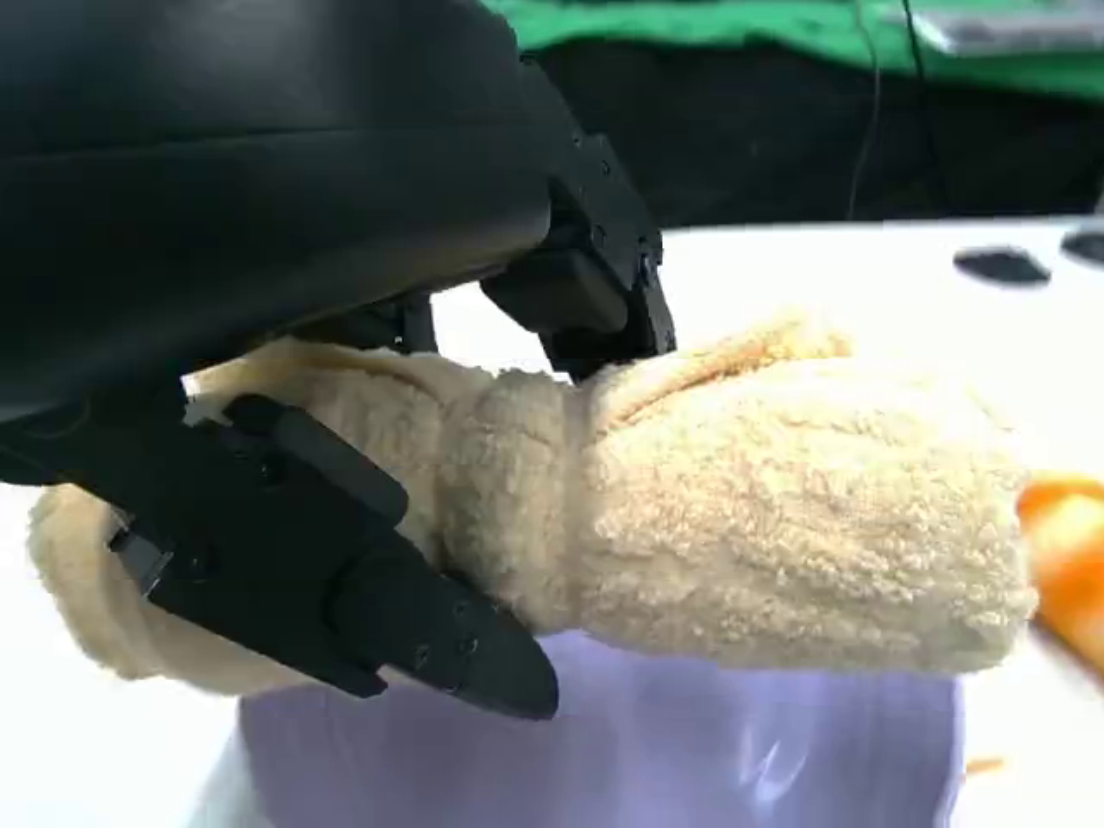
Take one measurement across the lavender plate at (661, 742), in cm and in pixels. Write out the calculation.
Real size ≈ 17.4 cm
Edge pixels: (240, 730), (959, 730)
Size in pixels = 959 − 240 = 719 px
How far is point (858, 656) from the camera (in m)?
0.099
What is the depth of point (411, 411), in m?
0.109
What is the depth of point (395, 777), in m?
0.176
